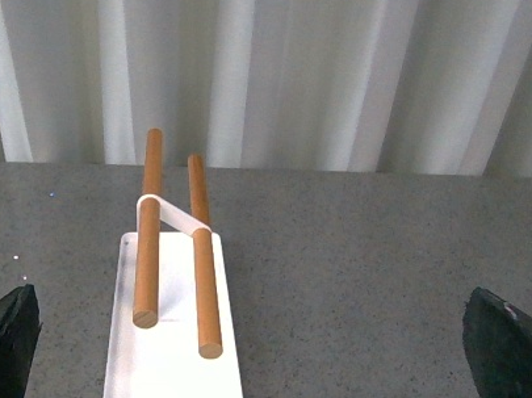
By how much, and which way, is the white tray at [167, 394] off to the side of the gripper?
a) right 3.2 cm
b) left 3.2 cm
b
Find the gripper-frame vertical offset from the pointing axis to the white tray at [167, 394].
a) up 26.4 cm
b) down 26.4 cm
b
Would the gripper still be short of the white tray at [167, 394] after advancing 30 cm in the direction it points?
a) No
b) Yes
a
